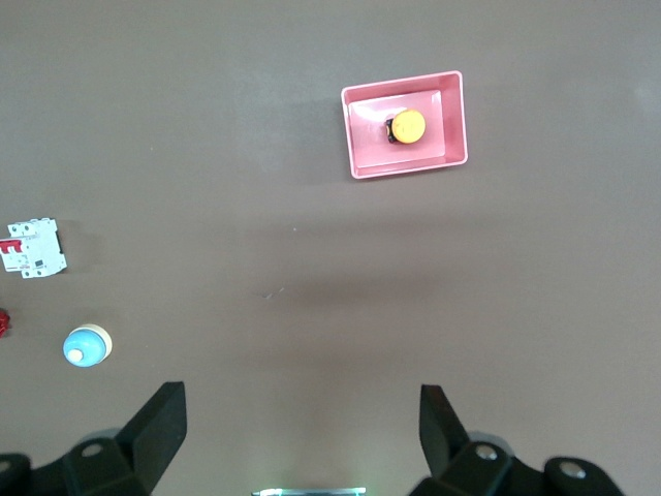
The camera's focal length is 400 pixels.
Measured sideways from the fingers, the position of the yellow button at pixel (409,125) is 10 cm right.
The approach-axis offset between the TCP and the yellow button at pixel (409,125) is 33 cm.
